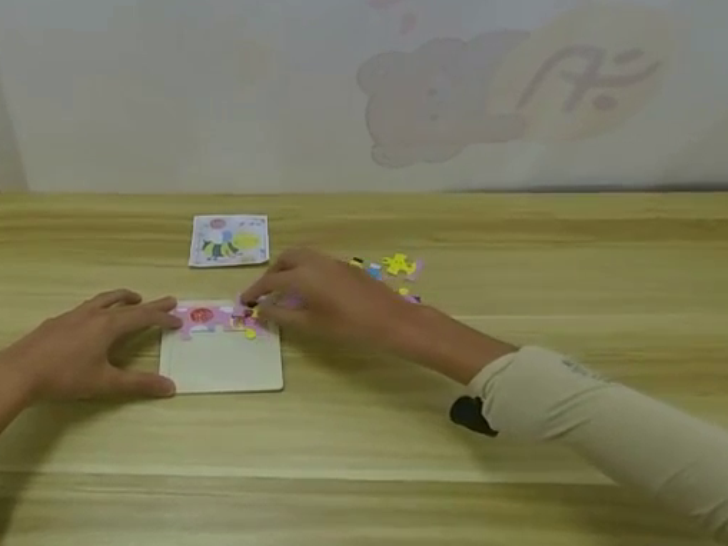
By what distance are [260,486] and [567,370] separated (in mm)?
247

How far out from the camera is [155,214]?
2.336 feet

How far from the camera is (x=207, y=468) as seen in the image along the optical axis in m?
0.54

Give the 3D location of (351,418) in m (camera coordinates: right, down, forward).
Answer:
(-0.013, 0.134, 0.584)

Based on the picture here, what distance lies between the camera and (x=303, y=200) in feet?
2.49

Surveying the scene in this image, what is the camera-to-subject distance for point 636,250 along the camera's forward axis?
764 mm

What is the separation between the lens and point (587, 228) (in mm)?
786

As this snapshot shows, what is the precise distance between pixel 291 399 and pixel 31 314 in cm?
27.5

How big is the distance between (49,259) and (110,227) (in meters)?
0.07

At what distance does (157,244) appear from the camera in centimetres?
69.4

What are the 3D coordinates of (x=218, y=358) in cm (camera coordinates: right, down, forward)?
(-13.3, 8.7, 60.3)

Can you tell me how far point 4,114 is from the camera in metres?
0.61

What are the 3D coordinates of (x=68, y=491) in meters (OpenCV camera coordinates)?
(-0.233, 0.192, 0.507)

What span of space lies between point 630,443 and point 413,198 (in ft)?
1.30

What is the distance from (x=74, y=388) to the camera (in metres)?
0.50

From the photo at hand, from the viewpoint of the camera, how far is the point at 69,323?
52.0 cm

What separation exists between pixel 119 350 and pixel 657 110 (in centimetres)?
60.3

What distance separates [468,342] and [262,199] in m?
0.32
